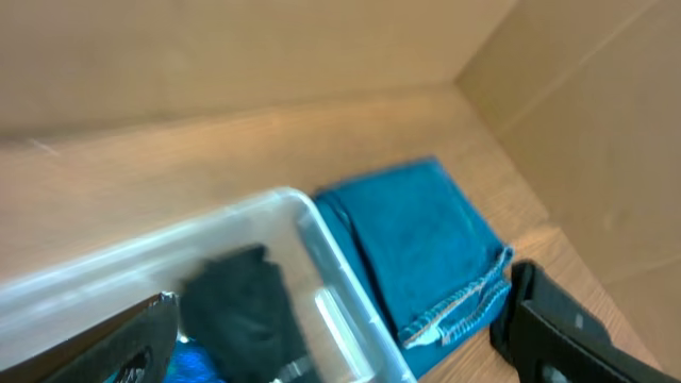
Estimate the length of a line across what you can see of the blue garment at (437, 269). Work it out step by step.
Real span ≈ 25.6 cm
Edges: (381, 172), (474, 332)
Apparent span = √((474 - 381)² + (332 - 172)²) = 185 px
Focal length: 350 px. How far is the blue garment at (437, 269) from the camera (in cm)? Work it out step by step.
Distance = focal length · real span / apparent span = 350 · 25.6 / 185 = 48.4 cm
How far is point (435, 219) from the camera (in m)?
0.522
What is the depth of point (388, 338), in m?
0.290
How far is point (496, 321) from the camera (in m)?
0.516
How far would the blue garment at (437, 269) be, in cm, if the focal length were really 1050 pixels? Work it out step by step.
Distance = focal length · real span / apparent span = 1050 · 25.6 / 185 = 145.3 cm
